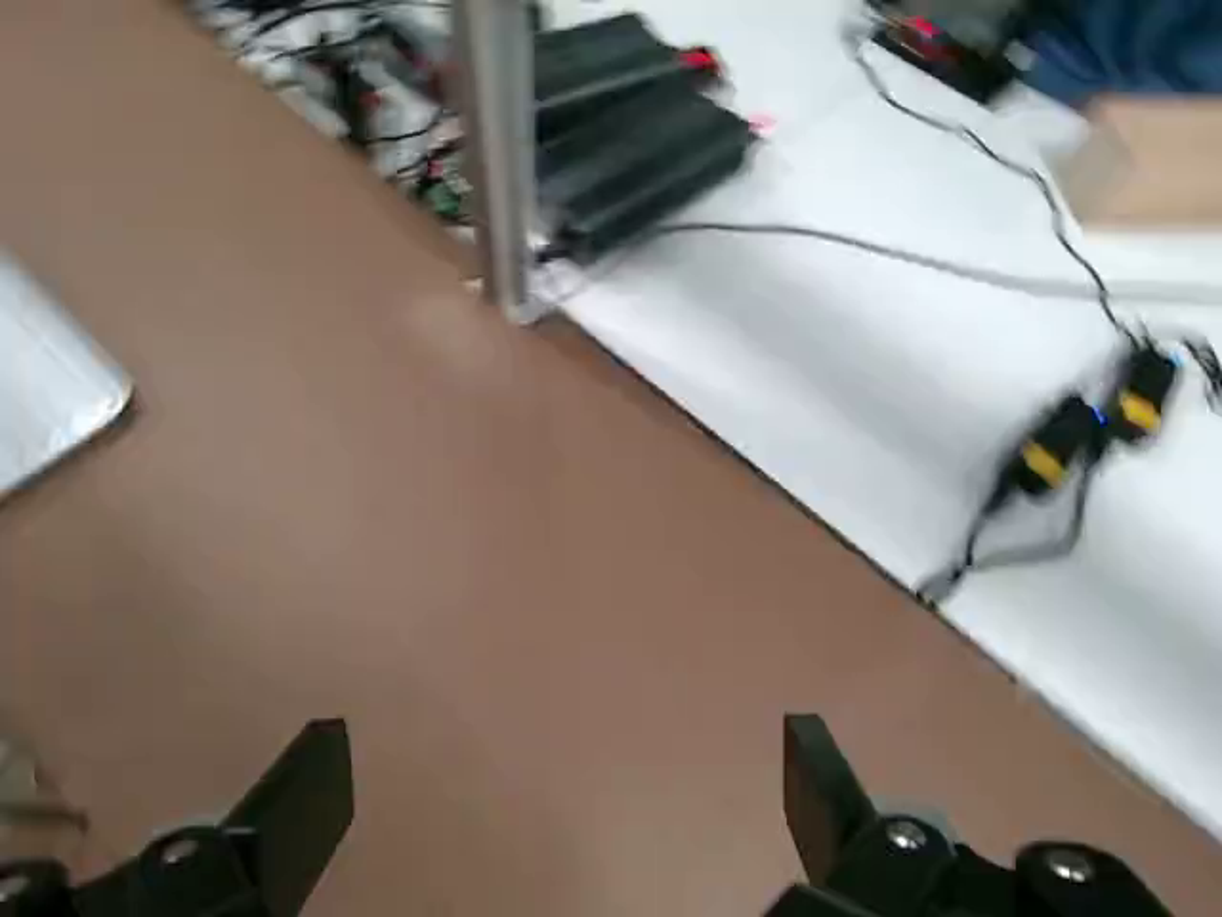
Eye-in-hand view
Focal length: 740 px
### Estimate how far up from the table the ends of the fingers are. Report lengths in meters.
0.386 m

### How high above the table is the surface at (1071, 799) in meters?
0.000 m

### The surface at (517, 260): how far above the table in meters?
0.063 m

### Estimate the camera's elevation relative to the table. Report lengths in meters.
0.548 m

